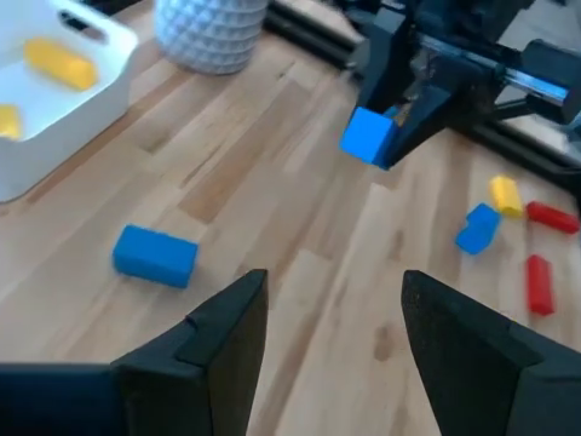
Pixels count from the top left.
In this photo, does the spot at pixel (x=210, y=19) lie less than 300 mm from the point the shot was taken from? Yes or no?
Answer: no
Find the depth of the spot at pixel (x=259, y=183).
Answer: 437 mm
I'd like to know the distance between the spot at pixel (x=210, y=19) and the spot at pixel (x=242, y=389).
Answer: 474 mm
